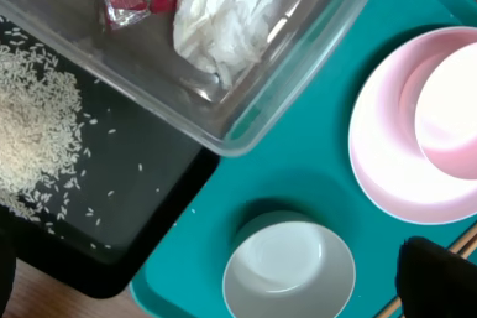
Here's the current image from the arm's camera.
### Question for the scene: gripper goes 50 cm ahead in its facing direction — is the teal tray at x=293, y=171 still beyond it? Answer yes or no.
No.

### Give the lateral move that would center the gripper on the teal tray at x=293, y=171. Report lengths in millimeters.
82 mm to the right.

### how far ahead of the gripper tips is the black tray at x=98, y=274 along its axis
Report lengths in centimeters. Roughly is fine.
20 cm.

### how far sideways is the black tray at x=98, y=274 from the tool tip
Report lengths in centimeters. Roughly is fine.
11 cm to the left.

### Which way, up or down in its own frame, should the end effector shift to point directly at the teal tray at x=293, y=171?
Down.

